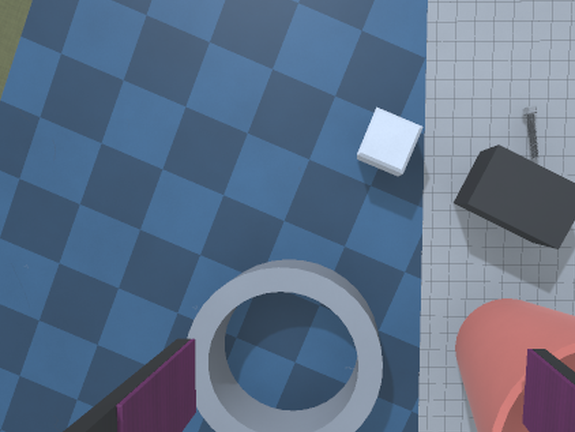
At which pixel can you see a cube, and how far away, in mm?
(389, 142), 173 mm

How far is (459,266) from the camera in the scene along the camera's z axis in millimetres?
191

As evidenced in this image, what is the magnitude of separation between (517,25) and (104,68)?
0.718ft

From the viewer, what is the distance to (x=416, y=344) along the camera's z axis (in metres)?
0.198

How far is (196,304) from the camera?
0.220 m

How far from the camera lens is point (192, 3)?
0.212 metres

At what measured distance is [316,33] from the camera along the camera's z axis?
201mm

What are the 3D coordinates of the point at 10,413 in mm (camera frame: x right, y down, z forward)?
(-158, 117, 245)

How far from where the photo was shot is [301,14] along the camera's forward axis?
0.661 feet

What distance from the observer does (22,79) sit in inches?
9.14

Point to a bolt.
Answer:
(532, 130)

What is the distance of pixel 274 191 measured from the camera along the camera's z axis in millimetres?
209

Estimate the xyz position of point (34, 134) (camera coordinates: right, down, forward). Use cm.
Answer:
(-13.3, -4.4, 23.3)

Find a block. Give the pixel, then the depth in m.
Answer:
(522, 196), 0.160 m
